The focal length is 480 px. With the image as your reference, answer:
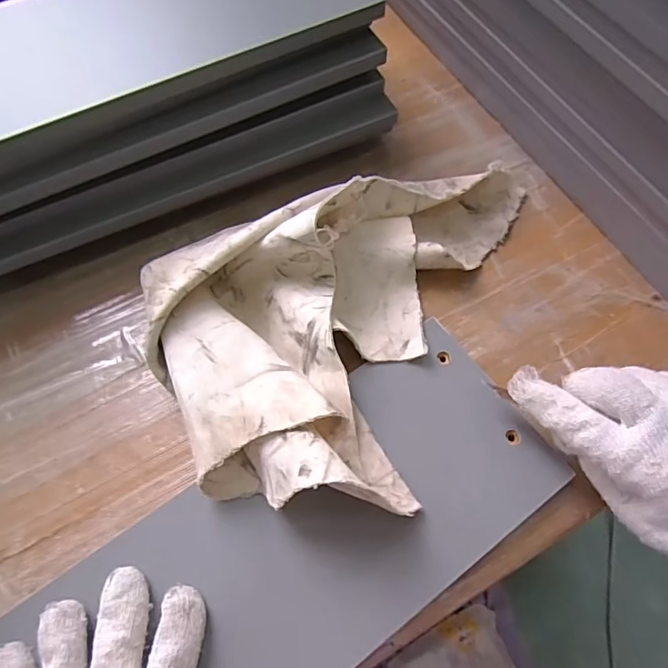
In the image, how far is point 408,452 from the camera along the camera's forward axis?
28.7 cm

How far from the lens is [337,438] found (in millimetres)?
262

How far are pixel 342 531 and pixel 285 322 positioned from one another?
0.131 meters

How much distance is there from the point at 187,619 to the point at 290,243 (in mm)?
215

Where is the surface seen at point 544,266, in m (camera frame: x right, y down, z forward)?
(0.156, -0.050, 0.355)

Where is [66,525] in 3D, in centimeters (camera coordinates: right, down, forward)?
(-15.8, 11.3, 28.3)

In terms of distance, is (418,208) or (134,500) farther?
(418,208)

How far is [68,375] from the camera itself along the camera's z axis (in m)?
0.323

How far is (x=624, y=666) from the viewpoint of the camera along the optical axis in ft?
3.297

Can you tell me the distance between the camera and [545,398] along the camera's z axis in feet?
0.845

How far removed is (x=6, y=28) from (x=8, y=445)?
0.674m

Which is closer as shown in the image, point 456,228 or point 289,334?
point 289,334

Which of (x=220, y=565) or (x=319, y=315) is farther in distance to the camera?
(x=319, y=315)

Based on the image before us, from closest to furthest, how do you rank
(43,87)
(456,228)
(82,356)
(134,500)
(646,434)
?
(646,434) → (134,500) → (82,356) → (456,228) → (43,87)

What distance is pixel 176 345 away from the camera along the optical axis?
0.291m

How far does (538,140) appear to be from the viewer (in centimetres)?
38.9

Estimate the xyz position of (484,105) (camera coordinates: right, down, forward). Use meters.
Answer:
(0.133, -0.203, 0.423)

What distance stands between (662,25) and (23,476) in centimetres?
43.7

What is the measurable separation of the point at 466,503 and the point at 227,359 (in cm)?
16.2

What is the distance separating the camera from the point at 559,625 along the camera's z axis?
93.3cm

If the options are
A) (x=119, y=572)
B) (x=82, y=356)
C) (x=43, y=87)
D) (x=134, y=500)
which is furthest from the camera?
(x=43, y=87)

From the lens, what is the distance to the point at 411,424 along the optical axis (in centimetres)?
29.5

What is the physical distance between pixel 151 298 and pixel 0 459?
138 millimetres
